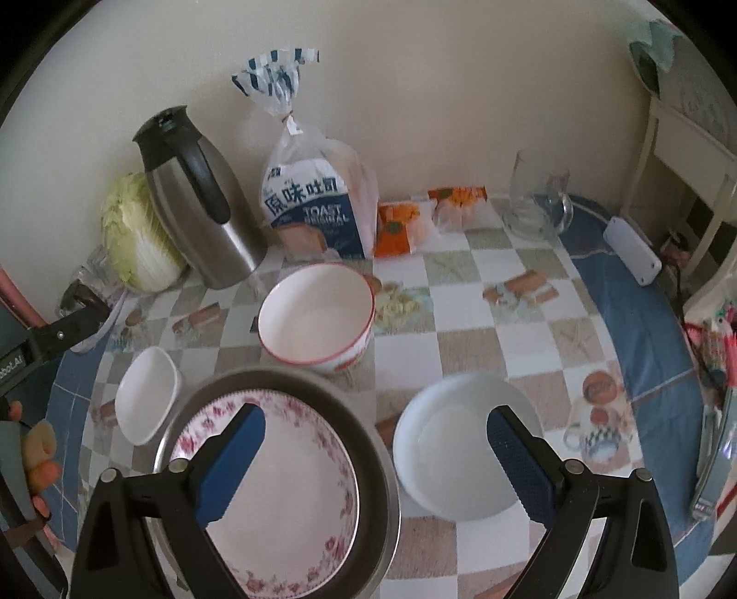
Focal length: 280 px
pixel x=389, y=543 observed depth (cm) ... 14.3
camera depth of pixel x=159, y=202 (cm) ... 26.5
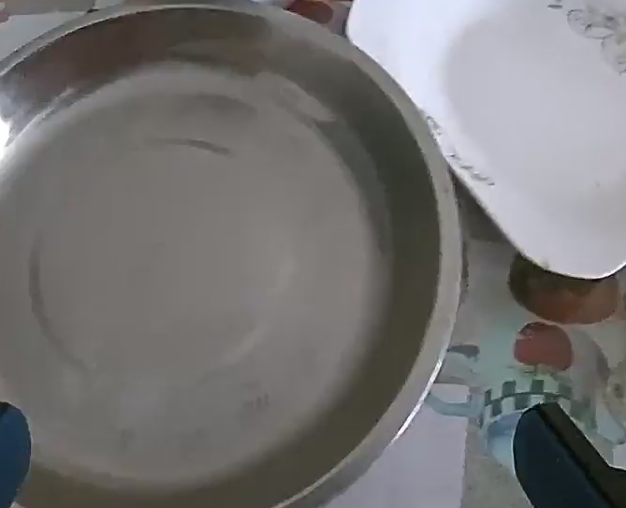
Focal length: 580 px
pixel x=39, y=311 observed depth (cm) ... 22.0
camera depth of pixel x=419, y=454 (cm) ... 20.2
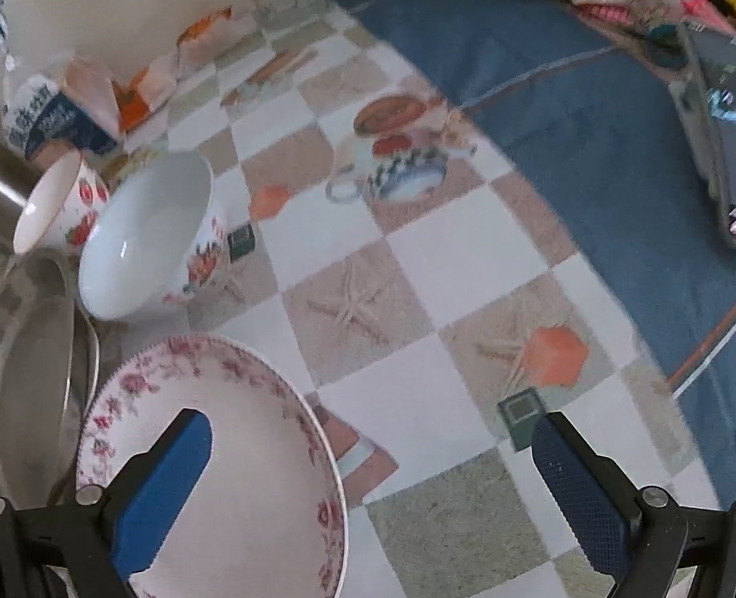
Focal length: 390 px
pixel x=620, y=296 observed depth (cm) ... 16.4
camera depth of pixel x=543, y=506 (cm) ... 14.0
